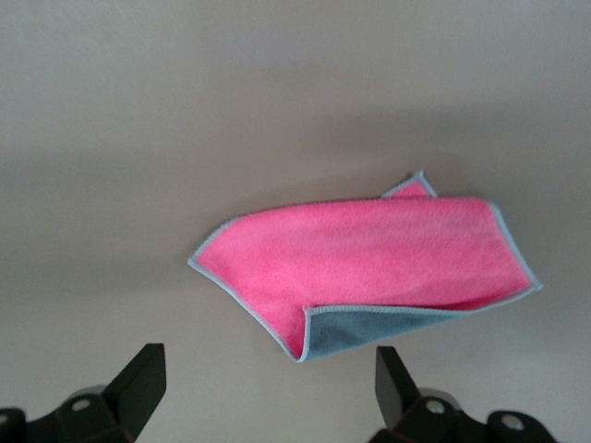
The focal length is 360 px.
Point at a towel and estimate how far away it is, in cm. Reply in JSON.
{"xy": [343, 274], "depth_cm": 34.1}
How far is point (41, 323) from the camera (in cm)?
34.6
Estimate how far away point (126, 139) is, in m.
0.281
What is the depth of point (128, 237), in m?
0.315
